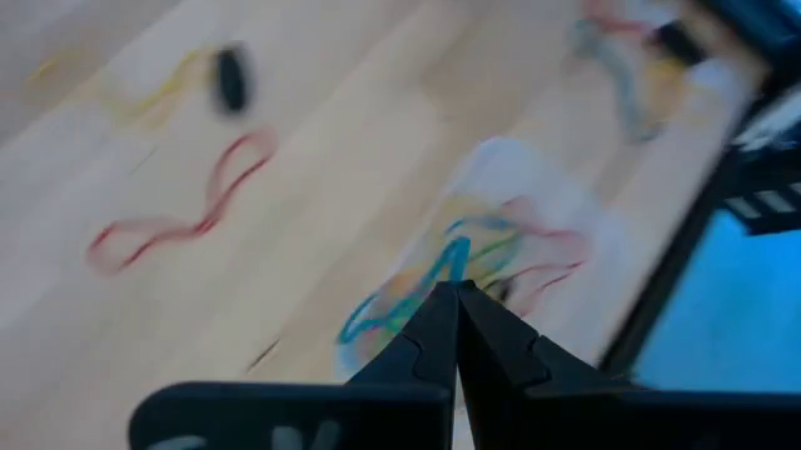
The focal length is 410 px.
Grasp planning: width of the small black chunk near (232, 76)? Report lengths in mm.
23 mm wide.
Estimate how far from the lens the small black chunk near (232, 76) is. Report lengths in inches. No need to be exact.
Somewhere near 13 in.
